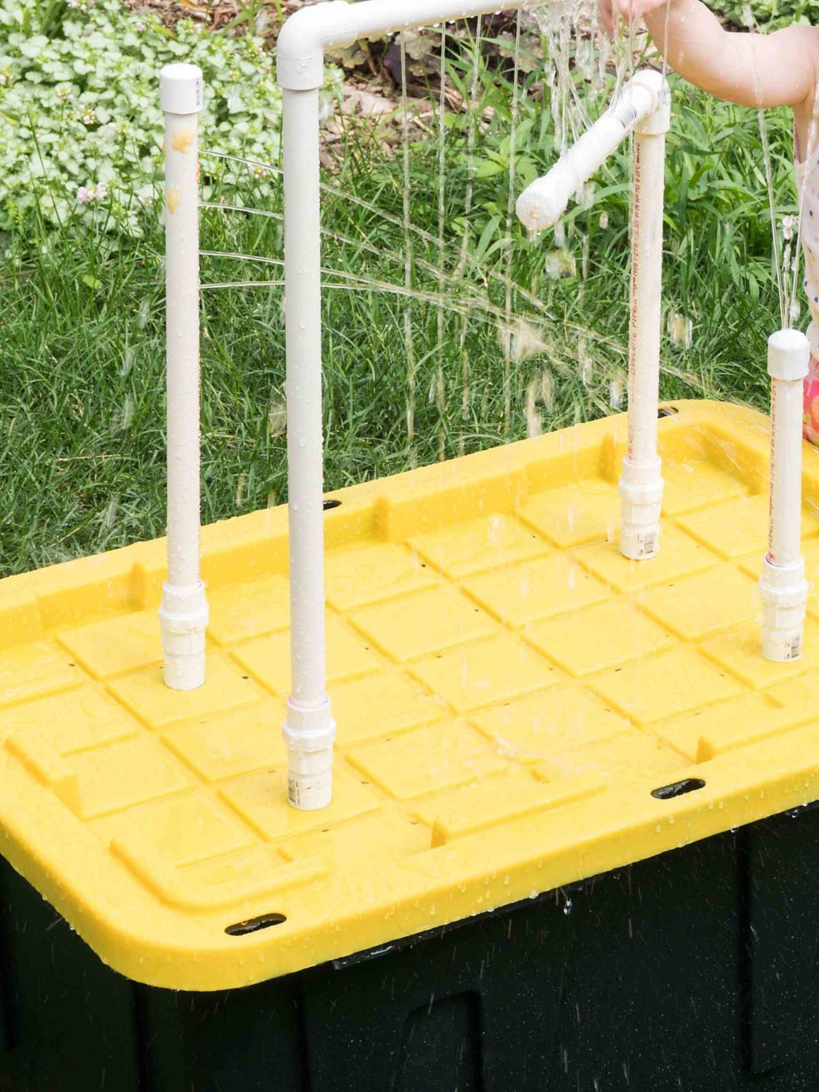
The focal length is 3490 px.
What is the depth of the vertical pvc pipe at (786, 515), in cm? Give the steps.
Opposite edges: (786, 328), (783, 662)
Real size ≈ 31.6 cm
Size in the image = sqrt((786 - 783)^2 + (662 - 328)^2) = 334 px
Depth = focal length * real size / size in the image = 3490 * 31.6 / 334 = 330.2 cm
